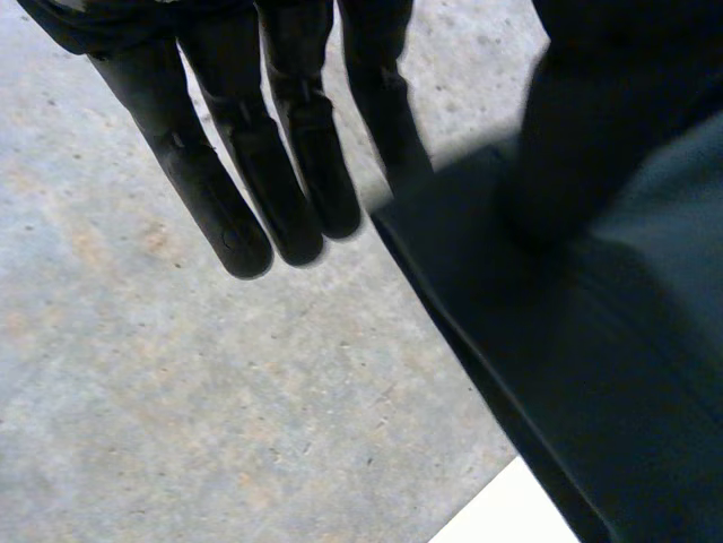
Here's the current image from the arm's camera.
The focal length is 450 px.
[request] How far apart are the concrete floor seen at [171, 396] and the point at [419, 317] in real space, point to point in m?
[reply] The distance is about 0.260 m.
[request] I'd like the distance from the camera to the concrete floor seen at [171, 396]. (Unit: m)
[reply] About 0.419 m.
[request] Measure the straight-line distance from the point at [103, 267] to the point at [364, 266]. (Unit: m)
[reply] 0.257 m or so.
[request] Find the distance between the point at [285, 420] and the camera. (Unit: m)
[reply] I'd estimate 0.435 m.
[request] What's the depth of the point at [103, 267] in this frame in m?
[reply] 0.426 m.
[request] Judging from the image, how far is the point at [260, 395] from the point at [276, 438] in m?
[reply] I get 0.044 m.
[request] Estimate the camera's range to the point at [419, 317]. (Unit: m)
[reply] Somewhere near 0.479 m.
[request] From the camera, how far is the point at [325, 481] in m?
[reply] Roughly 0.434 m from the viewpoint.
